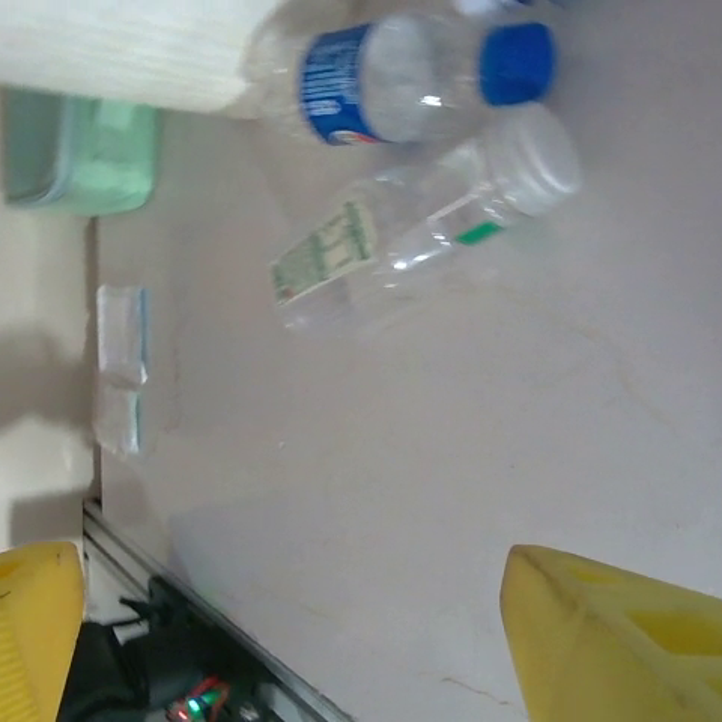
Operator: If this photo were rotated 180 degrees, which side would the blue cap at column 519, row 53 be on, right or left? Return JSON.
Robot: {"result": "left"}
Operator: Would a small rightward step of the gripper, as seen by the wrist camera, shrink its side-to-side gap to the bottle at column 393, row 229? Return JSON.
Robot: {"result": "yes"}
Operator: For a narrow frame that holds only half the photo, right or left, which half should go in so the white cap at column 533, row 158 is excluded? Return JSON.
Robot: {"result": "left"}
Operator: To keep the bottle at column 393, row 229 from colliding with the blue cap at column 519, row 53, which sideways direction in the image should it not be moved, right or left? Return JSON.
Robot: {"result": "right"}
